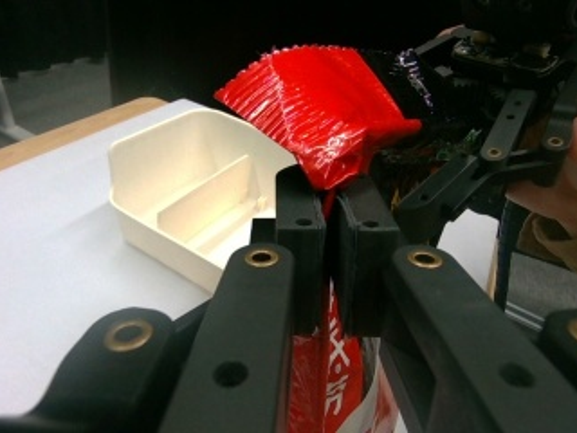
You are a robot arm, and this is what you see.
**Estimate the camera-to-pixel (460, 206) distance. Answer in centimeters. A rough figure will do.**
16 centimeters

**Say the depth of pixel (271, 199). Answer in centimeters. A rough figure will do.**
42 centimeters

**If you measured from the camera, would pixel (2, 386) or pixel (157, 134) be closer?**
pixel (2, 386)

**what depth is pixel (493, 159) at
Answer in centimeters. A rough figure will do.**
15 centimeters

